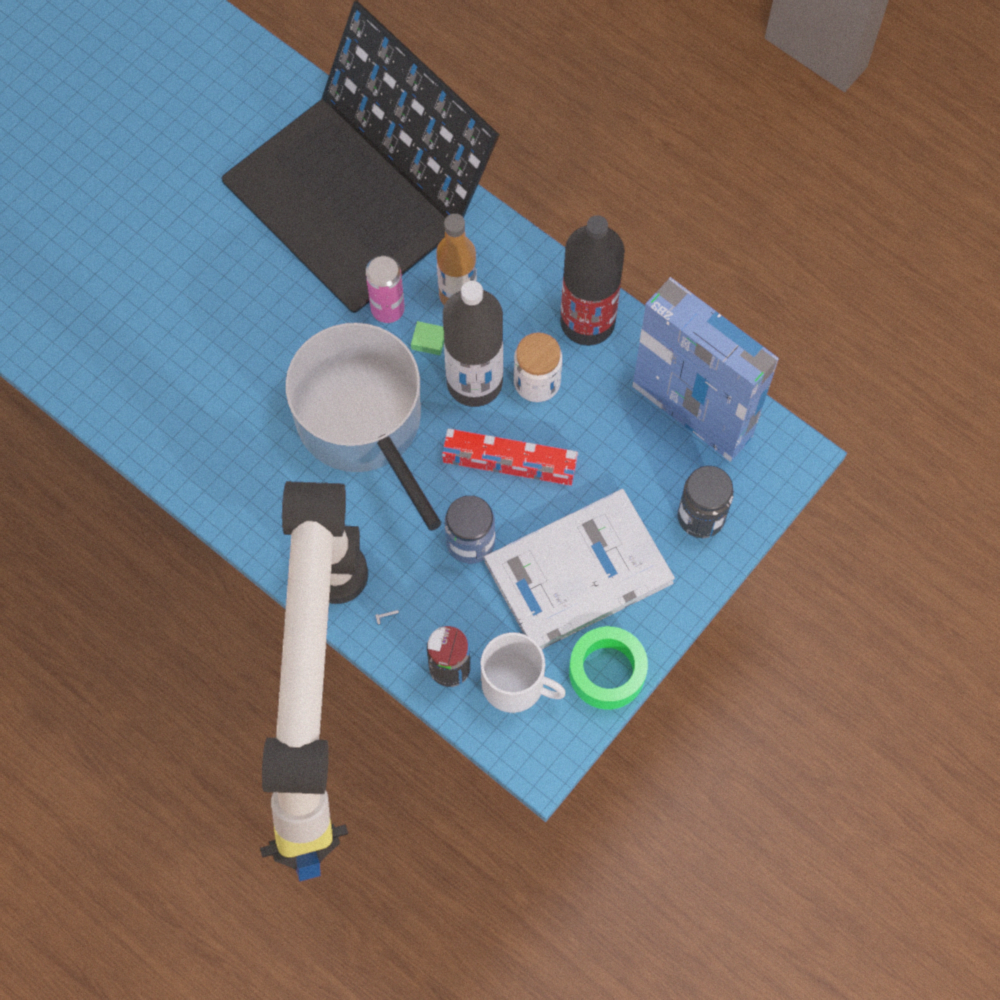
(1) What's the z-distance of the laptop at (x=367, y=163) from the camera?
Solution: The depth is 3.08 meters.
(2) Find the depth of the mug at (x=515, y=673).
Solution: Depth: 2.79 meters.
(3) I'm trying to figure out if the spot at (x=455, y=14) or the jar at (x=705, y=502) is closer to the camera. Which?
Solution: The jar at (x=705, y=502).
